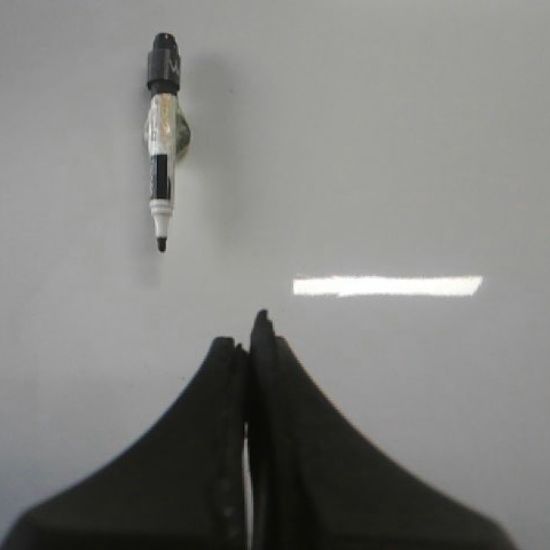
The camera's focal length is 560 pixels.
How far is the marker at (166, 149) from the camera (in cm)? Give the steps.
Actual span ≈ 12.9 cm
Edge pixels: (166, 33), (166, 240)
Span in pixels = 240 − 33 = 207 px
Distance = focal length × actual span ÷ span in pixels = 560 × 12.9 ÷ 207 = 34.9 cm
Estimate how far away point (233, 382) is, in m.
0.102
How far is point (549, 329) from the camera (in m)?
0.348
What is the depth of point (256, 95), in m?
0.376
